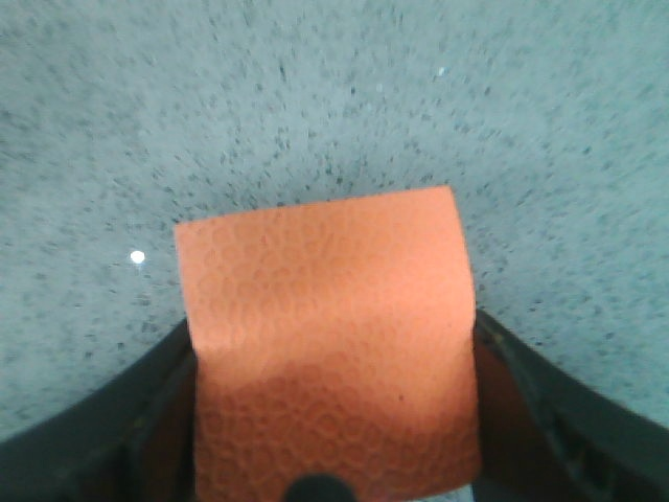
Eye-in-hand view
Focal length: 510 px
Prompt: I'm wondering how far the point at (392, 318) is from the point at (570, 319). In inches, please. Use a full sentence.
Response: Between the point at (570, 319) and the point at (392, 318), the distance is 4.3 in.

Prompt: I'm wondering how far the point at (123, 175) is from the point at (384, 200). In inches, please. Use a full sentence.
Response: Between the point at (384, 200) and the point at (123, 175), the distance is 4.4 in.

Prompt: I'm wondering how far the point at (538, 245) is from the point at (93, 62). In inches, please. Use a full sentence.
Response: Between the point at (93, 62) and the point at (538, 245), the distance is 7.2 in.

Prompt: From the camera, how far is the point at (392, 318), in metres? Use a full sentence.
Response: The distance from the camera to the point at (392, 318) is 0.104 m.

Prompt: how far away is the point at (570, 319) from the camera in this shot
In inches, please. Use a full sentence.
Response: Seen from the camera, the point at (570, 319) lies at a depth of 7.3 in.

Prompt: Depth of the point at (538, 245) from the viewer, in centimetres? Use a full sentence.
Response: Relative to the camera, the point at (538, 245) sits at a depth of 19.2 cm.

